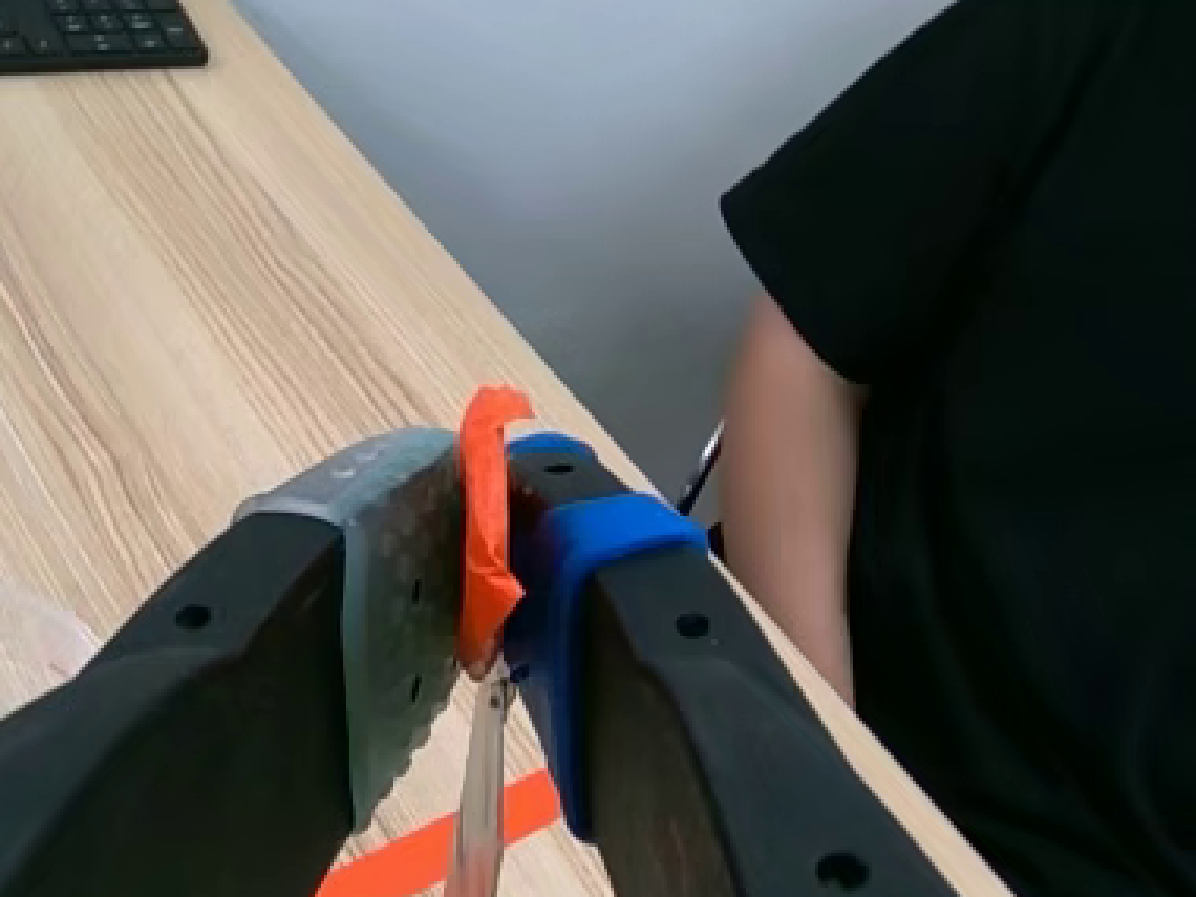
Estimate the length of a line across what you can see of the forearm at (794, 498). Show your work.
Actual size ≈ 7.7 cm
Edge pixels: (721, 496), (850, 500)
Size in pixels = √((850 − 721)² + (500 − 496)²) = 129 px
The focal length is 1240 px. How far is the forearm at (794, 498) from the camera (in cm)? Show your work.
Distance = focal length × actual size / size in pixels = 1240 × 7.7 / 129 = 74.0 cm
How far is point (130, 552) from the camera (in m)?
0.48
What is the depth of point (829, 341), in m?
0.72
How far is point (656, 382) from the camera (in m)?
1.05
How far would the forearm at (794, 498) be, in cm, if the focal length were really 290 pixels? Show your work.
Distance = focal length × actual size / size in pixels = 290 × 7.7 / 129 = 17.3 cm
